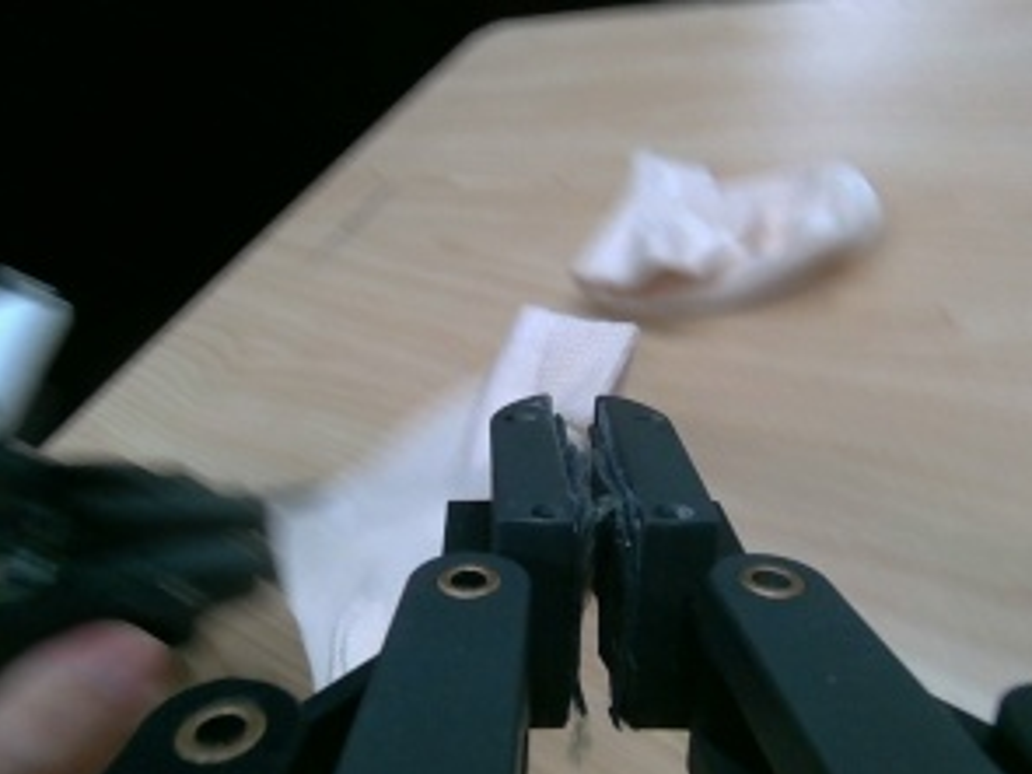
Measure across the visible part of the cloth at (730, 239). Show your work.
True size ≈ 10.8 cm
Edges: (594, 232), (863, 247)
Size in the image = √((863 − 594)² + (247 − 232)²) = 269 px
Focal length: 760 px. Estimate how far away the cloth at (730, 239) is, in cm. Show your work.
Depth = focal length × true size / size in the image = 760 × 10.8 / 269 = 30.5 cm
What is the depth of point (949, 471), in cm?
22.3
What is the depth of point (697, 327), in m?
0.301
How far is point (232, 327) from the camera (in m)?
0.452
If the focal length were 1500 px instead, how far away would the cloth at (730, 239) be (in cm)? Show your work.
Depth = focal length × true size / size in the image = 1500 × 10.8 / 269 = 60.2 cm
